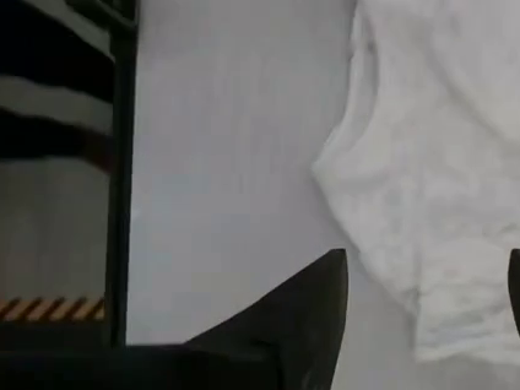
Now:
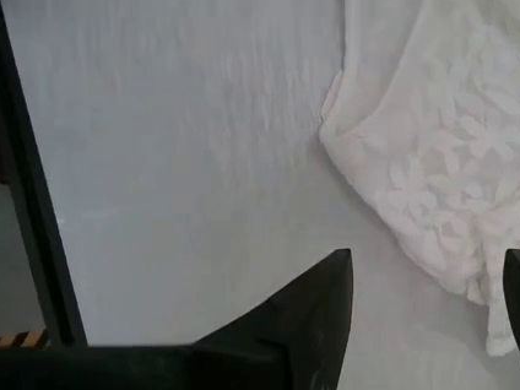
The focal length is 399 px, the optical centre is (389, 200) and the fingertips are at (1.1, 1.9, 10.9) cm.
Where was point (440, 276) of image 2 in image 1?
[385, 286]
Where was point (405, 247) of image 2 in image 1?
[362, 259]
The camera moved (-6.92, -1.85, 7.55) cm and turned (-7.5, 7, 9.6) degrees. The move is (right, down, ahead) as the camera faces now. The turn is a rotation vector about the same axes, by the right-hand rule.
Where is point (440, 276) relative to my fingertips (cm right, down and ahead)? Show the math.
Match in image 1: (385, 286)
Lens distortion: small
With the camera's turn undone = (385, 286) rotated by (7.5, -7, -9.6) degrees = (347, 237)
Disparity in x = 347 − 440 = -93 px
Pixels from centre = 347 − 389 = -42 px
Depth = (focal length × move right − pixels from centre × move ahead) ÷ disparity = (399 × (-6.92) − (-42) × 7.55) ÷ (-93) = (-2761.08 − (-317.1)) ÷ (-93) = -2443.98 ÷ (-93) = 26.3 cm
Right of the camera = (x − centre x) × depth ÷ focal length = (440 − 389) × 26.3 ÷ 399 = 3.4 cm
Down from the camera = (y − centre y) × depth ÷ focal length = (276 − 200) × 26.3 ÷ 399 = 5.0 cm
From the fingertips = (right, down, depth) − fingertips = (3.4, 5.0, 26.3) − (1.1, 1.9, 10.9) = (2.3, 3.1, 15.4) cm
Is that point where the fingertips would close? no
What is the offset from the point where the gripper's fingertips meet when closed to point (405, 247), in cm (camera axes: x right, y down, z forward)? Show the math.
Match in image 1: (362, 259)
Lens distortion: small
With the camera's turn undone = (362, 259) rotated by (7.5, -7, -9.6) degrees = (319, 215)
Disparity in x = 319 − 405 = -86 px
Pixels from centre = 319 − 389 = -70 px
Depth = (focal length × move right − pixels from centre × move ahead) ÷ disparity = (399 × (-6.92) − (-70) × 7.55) ÷ (-86) = (-2761.08 − (-528.5)) ÷ (-86) = -2232.58 ÷ (-86) = 26.0 cm
Right of the camera = (x − centre x) × depth ÷ focal length = (405 − 389) × 26.0 ÷ 399 = 1.0 cm
Down from the camera = (y − centre y) × depth ÷ focal length = (247 − 200) × 26.0 ÷ 399 = 3.1 cm
From the fingertips = (right, down, depth) − fingertips = (1.0, 3.1, 26.0) − (1.1, 1.9, 10.9) = (-0.1, 1.2, 15.1) cm
Is that point where the fingertips would close? no
